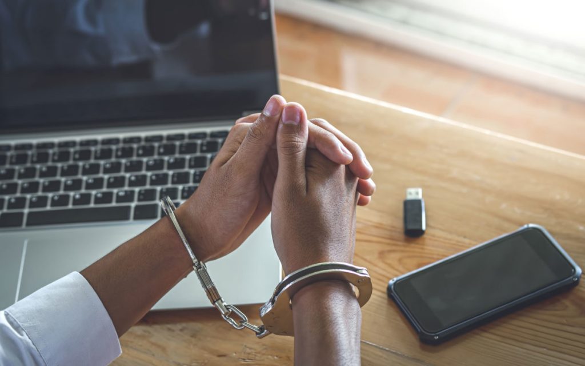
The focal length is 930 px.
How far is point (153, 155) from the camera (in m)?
0.847
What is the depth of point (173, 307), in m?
0.759
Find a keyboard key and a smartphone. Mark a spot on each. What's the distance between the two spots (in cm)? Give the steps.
Keyboard key: pixel (77, 216), depth ≈ 81.6 cm
Smartphone: pixel (483, 283), depth ≈ 73.4 cm
Gap in the image plane ≈ 34.2 cm
Depth gap = 81.6 - 73.4 = 8.2 cm
Straight-line distance = √(gap in the image plane² + depth gap²) = √(34.2² + 8.2²) = 35.2 cm
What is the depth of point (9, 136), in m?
0.885
